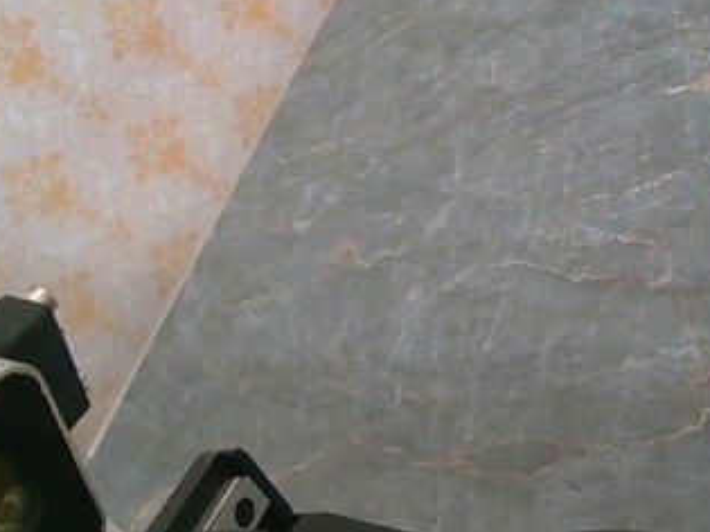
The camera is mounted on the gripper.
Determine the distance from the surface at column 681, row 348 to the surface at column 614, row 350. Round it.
~3 cm

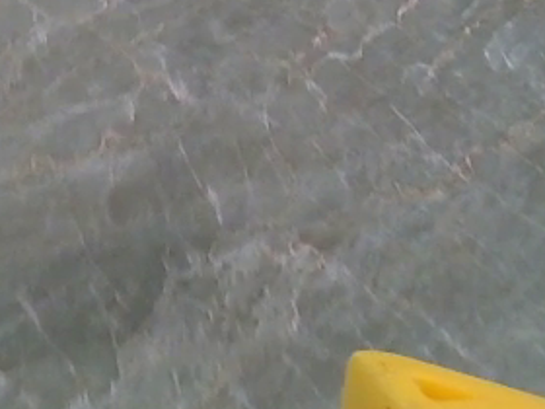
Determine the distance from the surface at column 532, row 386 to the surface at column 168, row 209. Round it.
~11 cm

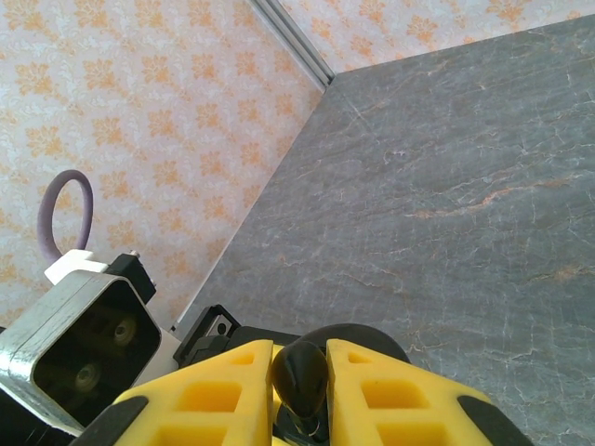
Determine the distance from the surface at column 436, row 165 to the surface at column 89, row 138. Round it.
~57 cm

